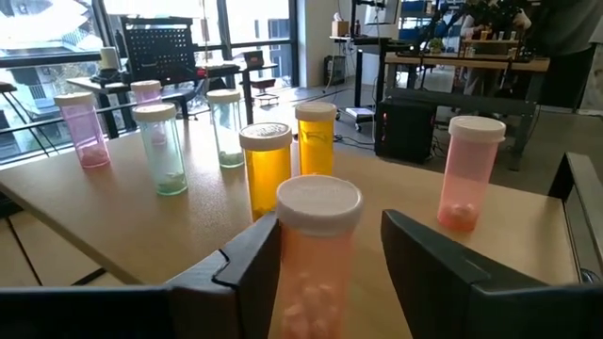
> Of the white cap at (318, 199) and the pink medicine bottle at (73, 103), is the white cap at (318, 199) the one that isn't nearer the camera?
No.
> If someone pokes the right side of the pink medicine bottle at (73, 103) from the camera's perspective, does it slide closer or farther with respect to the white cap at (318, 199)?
Farther.
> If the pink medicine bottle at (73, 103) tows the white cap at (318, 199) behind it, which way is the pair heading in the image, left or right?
Left.
